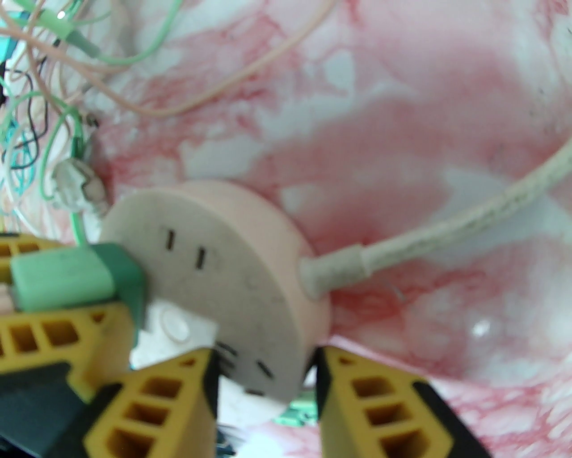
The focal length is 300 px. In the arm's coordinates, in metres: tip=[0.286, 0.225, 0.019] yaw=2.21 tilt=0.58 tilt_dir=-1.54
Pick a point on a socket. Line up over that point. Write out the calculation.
Socket: pixel (219, 255)
Where the gripper would land: (274, 366)
Offset right in the image: about -0.014 m
Offset up in the image: about 0.039 m
Image right, in the arm's axes = (cos(yaw), sin(yaw)) = (cos(2.21), sin(2.21)) = (-0.597, 0.803)
Image up, in the arm's axes = (-sin(yaw), cos(yaw)) = (-0.803, -0.597)
Move = offset right * image right + offset up * image up = -0.014 * (-0.597, 0.803) + 0.039 * (-0.803, -0.597) = (-0.023, -0.035) m
Target = tip + move = (0.286, 0.225) + (-0.023, -0.035) = (0.263, 0.190) m
Distance to move = sqrt((-0.023)^2 + (-0.035)^2) = 0.042 m
Lined up before moving (within 0.02 m)? 0.042 >= 0.02, so no
